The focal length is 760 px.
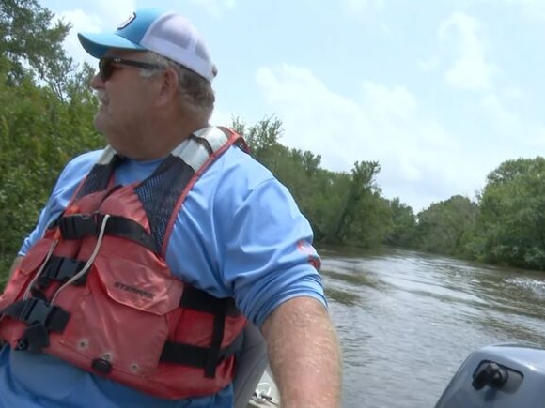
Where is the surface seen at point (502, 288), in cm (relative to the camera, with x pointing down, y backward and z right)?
(253, -2293, 686)

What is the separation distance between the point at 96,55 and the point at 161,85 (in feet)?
0.83

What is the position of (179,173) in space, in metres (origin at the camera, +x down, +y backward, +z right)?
(-0.08, -1.93, -0.24)

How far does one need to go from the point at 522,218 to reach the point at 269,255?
2067 inches

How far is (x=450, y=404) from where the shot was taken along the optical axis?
9.09 ft

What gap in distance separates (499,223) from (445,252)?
18735 millimetres

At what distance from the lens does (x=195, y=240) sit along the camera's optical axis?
1.82 metres

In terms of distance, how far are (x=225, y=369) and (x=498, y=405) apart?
113cm

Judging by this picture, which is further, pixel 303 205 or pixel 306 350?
pixel 303 205

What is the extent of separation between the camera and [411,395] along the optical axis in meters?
8.41

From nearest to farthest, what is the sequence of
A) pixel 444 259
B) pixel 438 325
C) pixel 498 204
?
pixel 438 325 → pixel 444 259 → pixel 498 204

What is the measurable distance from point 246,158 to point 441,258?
50.0 metres

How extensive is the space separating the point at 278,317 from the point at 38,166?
6.78 meters

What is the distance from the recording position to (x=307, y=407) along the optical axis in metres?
1.50

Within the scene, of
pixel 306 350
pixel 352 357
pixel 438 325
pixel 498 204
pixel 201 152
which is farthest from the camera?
pixel 498 204

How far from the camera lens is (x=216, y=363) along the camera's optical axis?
1.86 metres

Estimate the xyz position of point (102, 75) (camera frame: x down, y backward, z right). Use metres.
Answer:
(-0.36, -2.13, -0.48)

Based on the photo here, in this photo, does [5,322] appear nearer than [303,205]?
Yes

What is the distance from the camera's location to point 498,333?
12667mm

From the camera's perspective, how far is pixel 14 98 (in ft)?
27.4

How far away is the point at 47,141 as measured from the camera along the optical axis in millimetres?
8208

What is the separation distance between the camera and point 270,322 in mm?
1690

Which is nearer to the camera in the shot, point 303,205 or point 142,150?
point 142,150
